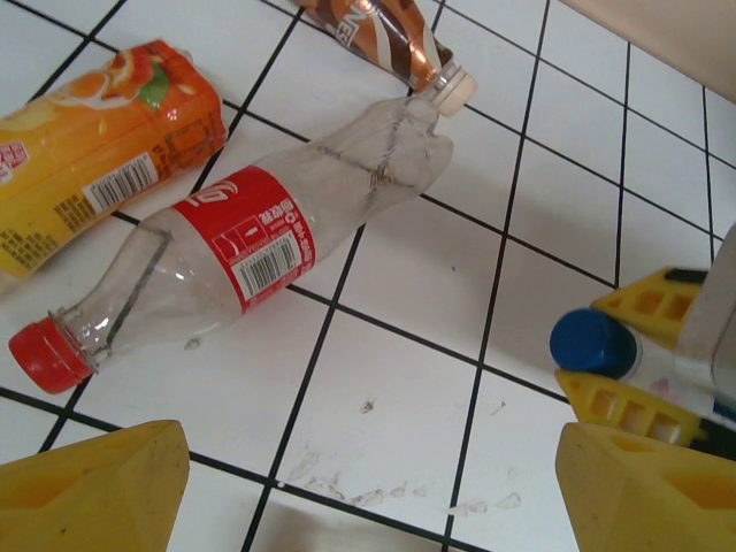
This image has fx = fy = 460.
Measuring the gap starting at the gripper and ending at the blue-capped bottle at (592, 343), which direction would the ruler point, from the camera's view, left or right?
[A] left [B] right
B

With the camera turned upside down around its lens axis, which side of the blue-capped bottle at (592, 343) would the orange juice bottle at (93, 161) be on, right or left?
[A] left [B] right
B

